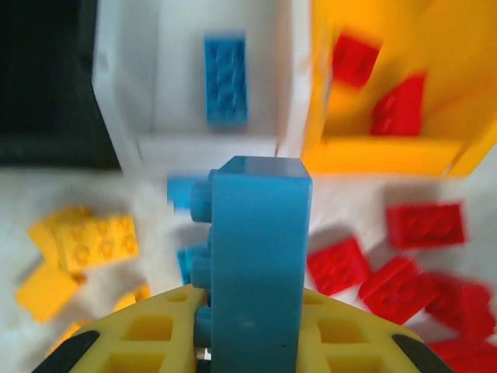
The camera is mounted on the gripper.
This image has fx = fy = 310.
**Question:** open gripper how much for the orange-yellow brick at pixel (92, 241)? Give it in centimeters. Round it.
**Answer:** Looks like 3 centimeters.

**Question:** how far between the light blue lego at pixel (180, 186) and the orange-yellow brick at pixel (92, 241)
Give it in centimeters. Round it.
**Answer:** 7 centimeters

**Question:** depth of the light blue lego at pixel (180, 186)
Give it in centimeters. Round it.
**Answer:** It's 21 centimeters away.

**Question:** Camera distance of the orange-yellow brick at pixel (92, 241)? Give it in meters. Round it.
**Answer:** 0.20 meters or so.

